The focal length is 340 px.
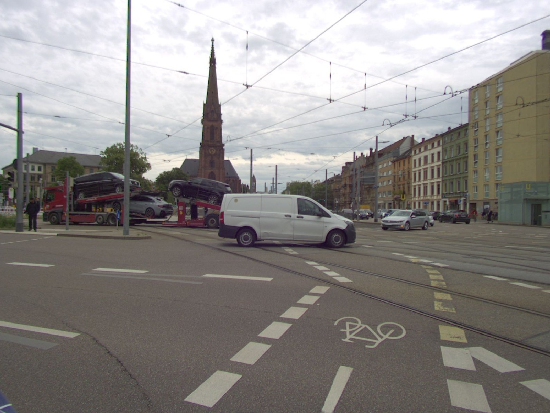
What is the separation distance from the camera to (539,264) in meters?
9.29

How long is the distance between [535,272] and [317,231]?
20.0ft

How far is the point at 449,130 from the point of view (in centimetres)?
6999

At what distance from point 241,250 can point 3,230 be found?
54.4 feet

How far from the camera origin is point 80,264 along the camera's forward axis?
855 centimetres

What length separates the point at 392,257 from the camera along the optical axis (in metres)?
10.2

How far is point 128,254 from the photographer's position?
1016cm

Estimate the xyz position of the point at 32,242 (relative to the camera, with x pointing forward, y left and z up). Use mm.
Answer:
(13357, 9977, -1433)

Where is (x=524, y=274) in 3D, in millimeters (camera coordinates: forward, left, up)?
(7666, -5223, -1392)

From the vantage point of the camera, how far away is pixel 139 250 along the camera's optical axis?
11255 mm

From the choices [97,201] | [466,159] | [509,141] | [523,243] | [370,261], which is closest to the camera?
[370,261]

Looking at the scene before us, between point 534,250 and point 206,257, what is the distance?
11.4 meters

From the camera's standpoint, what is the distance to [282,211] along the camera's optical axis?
39.5 ft

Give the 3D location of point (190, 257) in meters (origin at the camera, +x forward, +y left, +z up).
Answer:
(9.53, 2.40, -1.40)

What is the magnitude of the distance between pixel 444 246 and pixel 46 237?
1696cm

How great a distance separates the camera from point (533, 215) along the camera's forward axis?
3616cm

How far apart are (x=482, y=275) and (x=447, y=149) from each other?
2839 inches

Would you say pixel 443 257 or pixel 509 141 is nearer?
pixel 443 257

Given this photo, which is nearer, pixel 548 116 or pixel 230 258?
pixel 230 258

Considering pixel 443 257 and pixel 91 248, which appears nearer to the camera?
pixel 443 257

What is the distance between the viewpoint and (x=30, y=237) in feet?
49.4

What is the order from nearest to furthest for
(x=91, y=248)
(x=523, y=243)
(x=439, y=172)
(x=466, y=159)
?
(x=91, y=248) < (x=523, y=243) < (x=466, y=159) < (x=439, y=172)

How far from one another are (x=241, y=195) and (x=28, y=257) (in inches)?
267
